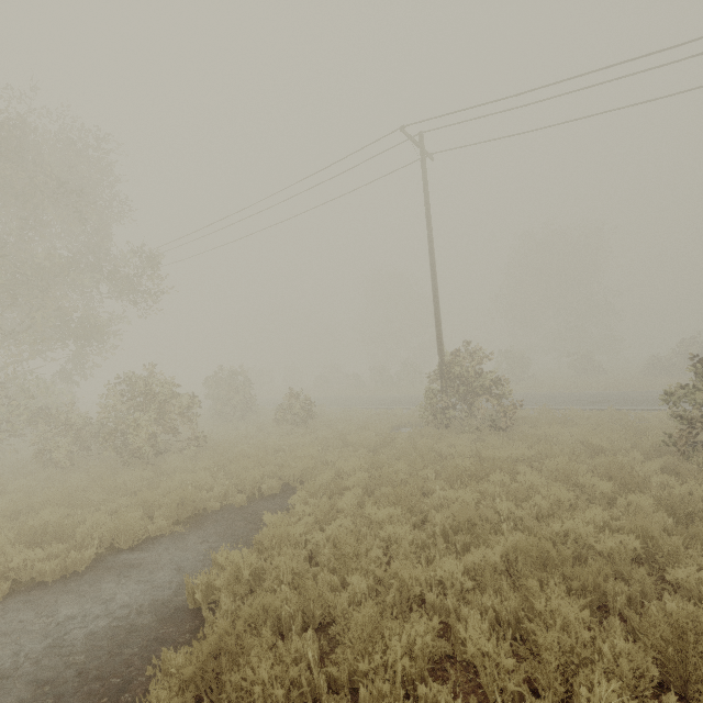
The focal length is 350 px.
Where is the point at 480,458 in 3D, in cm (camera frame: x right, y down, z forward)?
(353, 293, 962)

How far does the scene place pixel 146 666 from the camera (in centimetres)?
405

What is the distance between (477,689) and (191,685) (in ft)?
8.97

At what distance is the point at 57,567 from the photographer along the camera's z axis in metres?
5.96

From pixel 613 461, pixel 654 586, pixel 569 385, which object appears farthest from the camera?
pixel 569 385

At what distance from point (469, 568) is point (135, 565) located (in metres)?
5.74

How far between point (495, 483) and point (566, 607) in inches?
156

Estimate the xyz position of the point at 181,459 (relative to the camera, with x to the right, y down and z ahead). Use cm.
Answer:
(-536, 341, 1109)

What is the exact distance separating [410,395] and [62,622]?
23.8 metres

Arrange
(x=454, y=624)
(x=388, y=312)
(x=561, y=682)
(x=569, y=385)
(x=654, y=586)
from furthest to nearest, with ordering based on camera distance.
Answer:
(x=388, y=312) > (x=569, y=385) > (x=654, y=586) > (x=454, y=624) > (x=561, y=682)

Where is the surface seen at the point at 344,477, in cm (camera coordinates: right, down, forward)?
(-19, 329, 920)

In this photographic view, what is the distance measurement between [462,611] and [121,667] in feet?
13.3

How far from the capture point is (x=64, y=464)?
38.7ft

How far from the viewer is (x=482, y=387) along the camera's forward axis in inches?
522

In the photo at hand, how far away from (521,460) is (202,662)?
8819 millimetres

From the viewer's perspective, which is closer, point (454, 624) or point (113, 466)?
point (454, 624)

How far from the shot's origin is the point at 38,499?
29.5ft

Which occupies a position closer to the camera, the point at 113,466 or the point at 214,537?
the point at 214,537

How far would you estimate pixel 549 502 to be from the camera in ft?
21.4

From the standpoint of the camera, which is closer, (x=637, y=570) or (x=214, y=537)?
(x=637, y=570)
